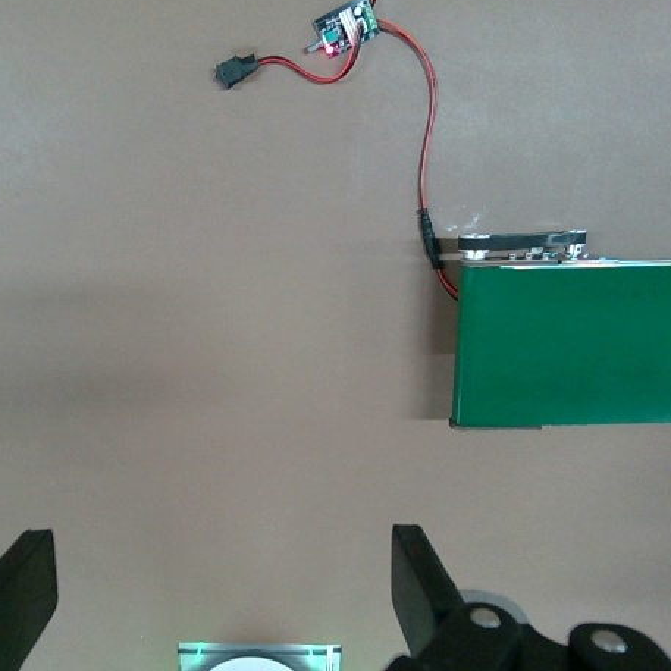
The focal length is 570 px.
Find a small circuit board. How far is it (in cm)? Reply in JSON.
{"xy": [338, 25], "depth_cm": 50.4}
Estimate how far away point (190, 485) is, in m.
0.626
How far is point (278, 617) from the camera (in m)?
0.666
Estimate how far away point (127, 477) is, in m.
0.626
